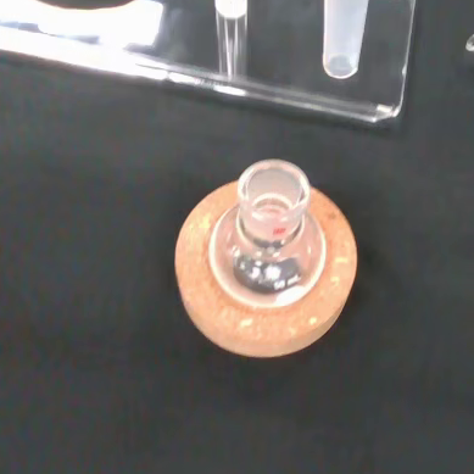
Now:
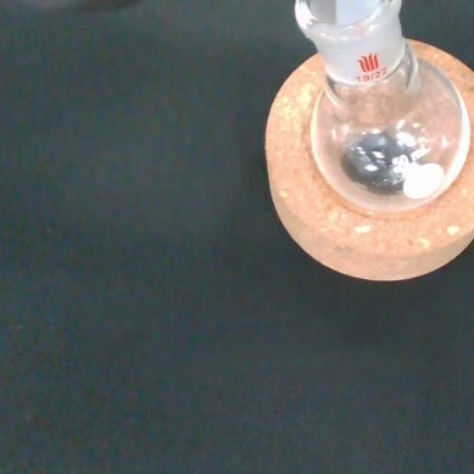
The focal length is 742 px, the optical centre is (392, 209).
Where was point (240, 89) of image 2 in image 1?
[158, 211]
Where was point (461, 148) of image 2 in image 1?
[319, 260]
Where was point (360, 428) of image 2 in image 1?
[245, 470]
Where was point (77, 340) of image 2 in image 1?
[30, 410]
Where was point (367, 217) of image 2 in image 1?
[250, 312]
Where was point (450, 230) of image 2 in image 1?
[310, 321]
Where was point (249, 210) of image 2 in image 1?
[163, 306]
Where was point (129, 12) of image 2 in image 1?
[72, 153]
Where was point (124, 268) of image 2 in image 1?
[66, 354]
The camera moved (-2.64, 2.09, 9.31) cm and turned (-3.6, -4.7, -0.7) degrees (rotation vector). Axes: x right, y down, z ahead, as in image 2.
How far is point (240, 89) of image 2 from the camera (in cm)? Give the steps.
Same point in image 1: (158, 211)
Lens distortion: small
With the camera's turn undone = (158, 211) rotated by (3.6, 4.7, 0.7) degrees = (223, 162)
Shift in y = 162 - 89 = 73 px
Pixels from centre = 162 - 209 = -47 px
Depth = (focal length * move down - pixels from centre * move ahead) / shift = (742 * 2.09 - (-47) * 9.31) / 73 = (1550.78 - (-437.57)) / 73 = 1988.35 / 73 = 27.2 cm
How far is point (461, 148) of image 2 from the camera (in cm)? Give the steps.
Same point in image 1: (319, 260)
Lens distortion: small
With the camera's turn undone = (319, 260) rotated by (3.6, 4.7, 0.7) degrees = (380, 213)
Shift in x = 380 - 461 = -81 px
Pixels from centre = 380 - 392 = -12 px
Depth = (focal length * move right - pixels from centre * move ahead) / shift = (742 * (-2.64) - (-12) * 9.31) / (-81) = (-1958.88 - (-111.72)) / (-81) = -1847.16 / (-81) = 22.8 cm
